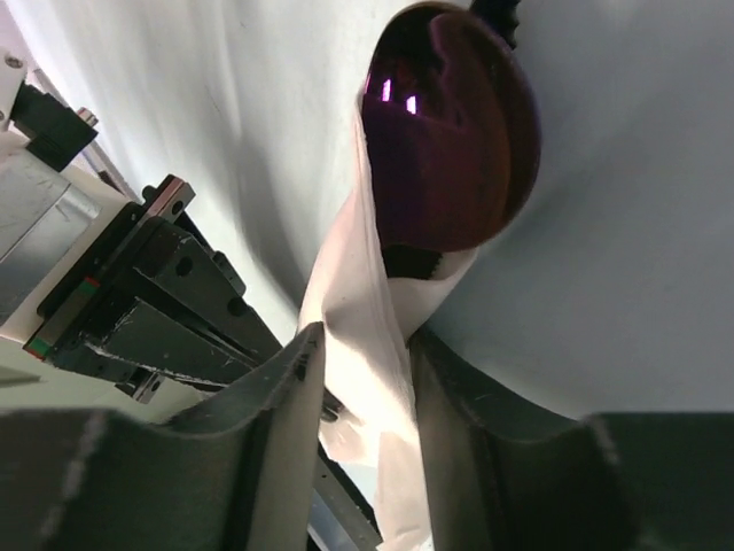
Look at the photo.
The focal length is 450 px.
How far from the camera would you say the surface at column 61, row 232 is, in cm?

About 11.2 cm.

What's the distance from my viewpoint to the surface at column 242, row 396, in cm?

Close to 8.6 cm.

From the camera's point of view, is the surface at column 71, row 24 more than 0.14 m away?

yes

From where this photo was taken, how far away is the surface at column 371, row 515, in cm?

Approximately 36.7 cm.

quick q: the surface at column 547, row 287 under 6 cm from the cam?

no

